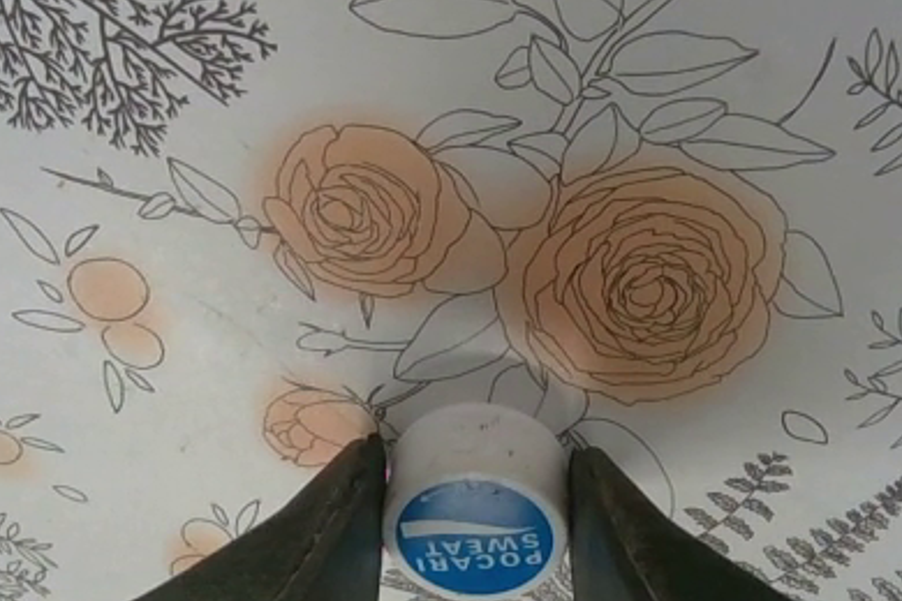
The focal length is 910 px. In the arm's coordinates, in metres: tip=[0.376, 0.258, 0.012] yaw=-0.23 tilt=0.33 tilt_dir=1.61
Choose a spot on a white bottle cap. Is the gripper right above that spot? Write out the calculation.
White bottle cap: pixel (477, 475)
Going straight down, the gripper lands at: (475, 462)
Gap right in the image: about 0.002 m
Gap up in the image: about 0.009 m
Image right, in the arm's axes = (cos(yaw), sin(yaw)) = (cos(-0.23), sin(-0.23)) = (0.974, -0.228)
Image up, in the arm's axes = (-sin(yaw), cos(yaw)) = (0.228, 0.974)
Move = gap right * image right + gap up * image up = 0.002 * (0.974, -0.228) + 0.009 * (0.228, 0.974) = (0.004, 0.008) m
New position = tip + move = (0.376, 0.258) + (0.004, 0.008) = (0.380, 0.266) m
Length of the move = sqrt(0.004^2 + 0.008^2) = 0.009 m
Lined up (within 0.02 m)? 0.009 < 0.02, so yes
